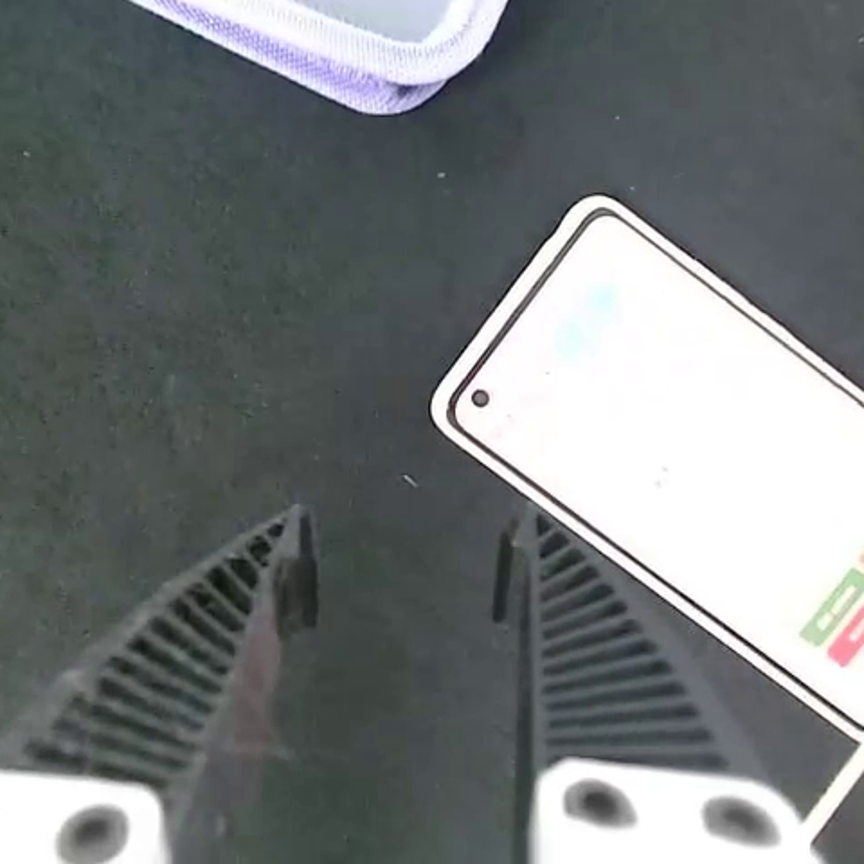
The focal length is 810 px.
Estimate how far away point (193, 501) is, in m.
0.230
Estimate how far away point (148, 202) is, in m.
0.226
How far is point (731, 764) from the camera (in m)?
0.084
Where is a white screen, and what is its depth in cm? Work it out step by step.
Location: (701, 468)
Edges: (653, 589), (823, 362)
Size in pixels = √((823 − 653)² + (589 − 362)²) = 284 px
Physical size ≈ 7.9 cm
Depth = focal length × physical size ÷ size in pixels = 810 × 7.9 ÷ 284 = 22.5 cm
